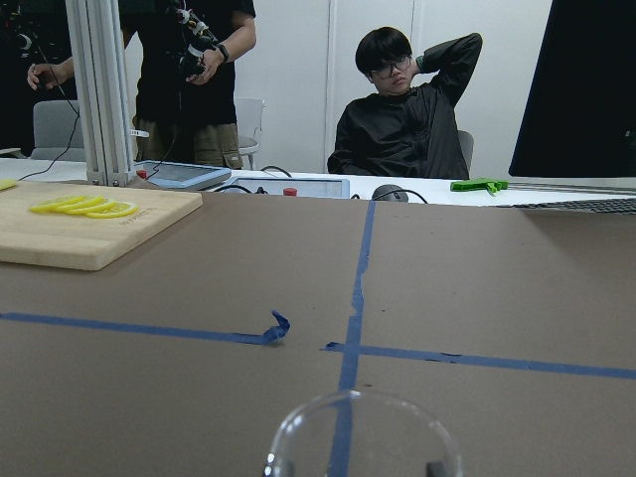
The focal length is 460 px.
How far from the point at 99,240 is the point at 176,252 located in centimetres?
7.2

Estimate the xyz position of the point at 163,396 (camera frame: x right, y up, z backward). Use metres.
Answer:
(-0.088, -0.090, -0.260)

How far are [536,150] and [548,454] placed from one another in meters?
0.564

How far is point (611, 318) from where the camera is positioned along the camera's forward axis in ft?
1.181

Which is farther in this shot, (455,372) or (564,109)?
(564,109)

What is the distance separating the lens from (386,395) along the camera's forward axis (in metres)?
0.264

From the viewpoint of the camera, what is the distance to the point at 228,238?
0.513 m

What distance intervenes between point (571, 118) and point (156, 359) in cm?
66.3

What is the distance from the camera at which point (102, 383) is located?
26.9cm

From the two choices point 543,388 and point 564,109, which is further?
point 564,109

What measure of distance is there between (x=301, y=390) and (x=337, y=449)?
0.051 meters

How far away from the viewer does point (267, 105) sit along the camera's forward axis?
8.398 ft

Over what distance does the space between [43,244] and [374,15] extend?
2298 mm

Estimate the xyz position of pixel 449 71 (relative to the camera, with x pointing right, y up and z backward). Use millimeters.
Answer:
(507, 646, -1787)

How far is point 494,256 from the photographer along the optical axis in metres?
0.480

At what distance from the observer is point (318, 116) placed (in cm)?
254.5

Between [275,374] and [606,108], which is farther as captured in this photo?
[606,108]

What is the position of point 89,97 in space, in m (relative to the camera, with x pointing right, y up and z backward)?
(-0.329, 0.200, -0.659)

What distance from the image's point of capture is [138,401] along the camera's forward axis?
25.5 cm

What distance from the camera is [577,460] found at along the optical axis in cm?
22.3

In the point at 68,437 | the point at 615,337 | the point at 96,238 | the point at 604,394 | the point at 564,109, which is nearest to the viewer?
the point at 68,437

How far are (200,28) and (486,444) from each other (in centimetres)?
138.6

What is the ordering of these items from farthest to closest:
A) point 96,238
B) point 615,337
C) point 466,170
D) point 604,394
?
1. point 466,170
2. point 96,238
3. point 615,337
4. point 604,394
